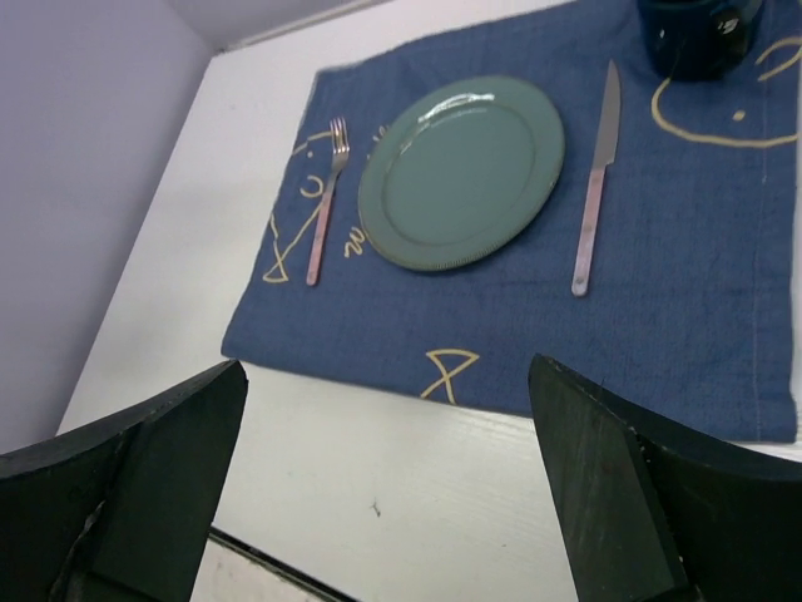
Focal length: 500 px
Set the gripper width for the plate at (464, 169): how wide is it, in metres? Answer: 0.217 m
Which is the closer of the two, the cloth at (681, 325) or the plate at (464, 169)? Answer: the cloth
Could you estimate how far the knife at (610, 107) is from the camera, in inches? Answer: 17.2 in
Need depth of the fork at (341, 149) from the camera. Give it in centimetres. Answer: 59.3 cm
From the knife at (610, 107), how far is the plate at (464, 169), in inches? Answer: 5.6 in
